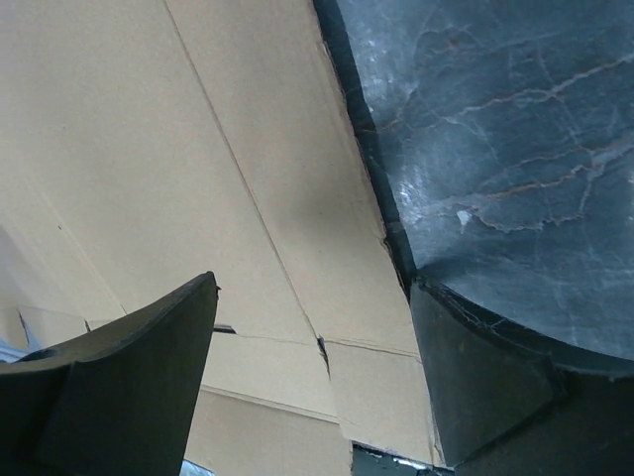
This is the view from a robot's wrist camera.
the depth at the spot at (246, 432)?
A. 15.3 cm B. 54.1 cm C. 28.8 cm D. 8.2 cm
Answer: C
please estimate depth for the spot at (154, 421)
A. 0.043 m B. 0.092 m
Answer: B
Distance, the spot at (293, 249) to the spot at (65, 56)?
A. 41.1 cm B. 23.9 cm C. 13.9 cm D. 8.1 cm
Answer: C
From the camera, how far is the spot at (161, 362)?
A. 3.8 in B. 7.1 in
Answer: A
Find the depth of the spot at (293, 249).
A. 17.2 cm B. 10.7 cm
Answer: A
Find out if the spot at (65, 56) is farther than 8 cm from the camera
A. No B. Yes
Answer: B
